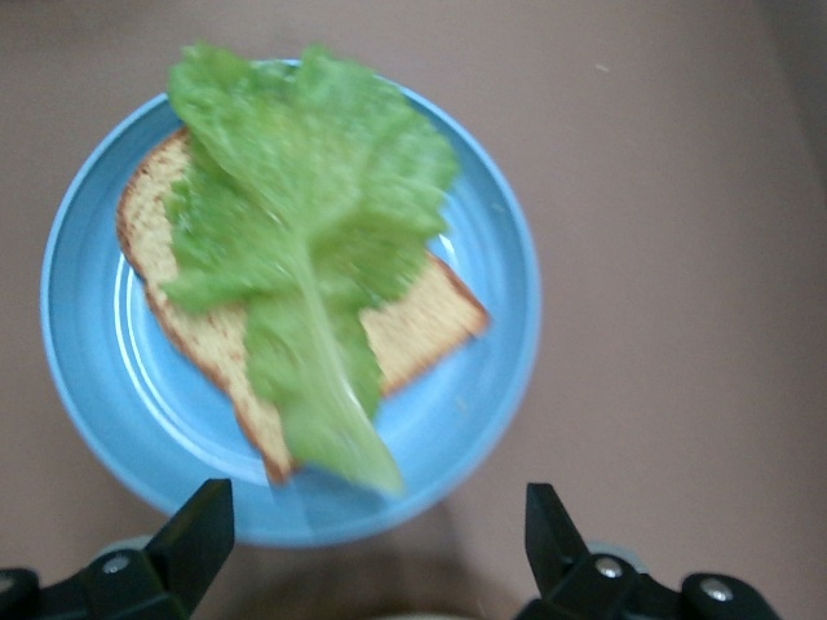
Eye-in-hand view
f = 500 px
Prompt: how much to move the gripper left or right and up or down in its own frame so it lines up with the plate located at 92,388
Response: left by 0.113 m, up by 0.027 m

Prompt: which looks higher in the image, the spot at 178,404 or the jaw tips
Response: the spot at 178,404

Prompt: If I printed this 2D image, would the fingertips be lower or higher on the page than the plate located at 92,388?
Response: lower

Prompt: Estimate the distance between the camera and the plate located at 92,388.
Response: 0.190 m

